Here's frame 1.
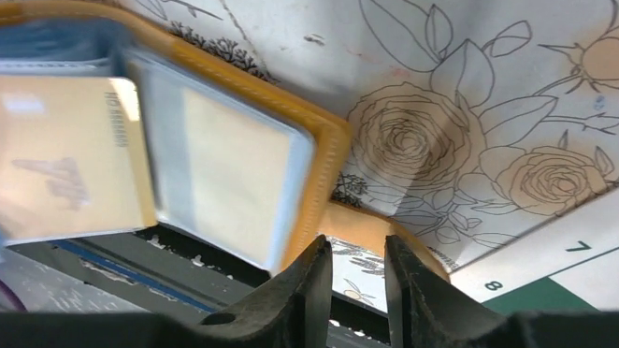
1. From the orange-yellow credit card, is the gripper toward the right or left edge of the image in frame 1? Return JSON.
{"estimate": "right"}
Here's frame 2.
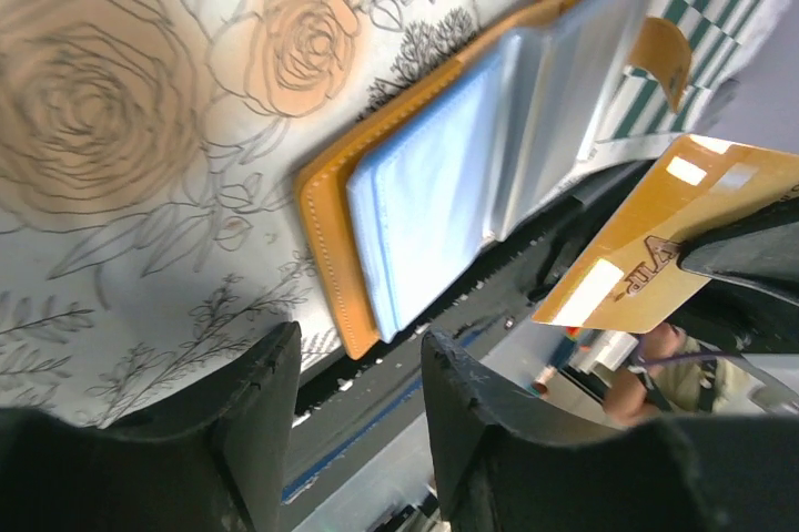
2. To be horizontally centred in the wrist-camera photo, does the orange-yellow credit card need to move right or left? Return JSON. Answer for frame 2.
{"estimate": "left"}
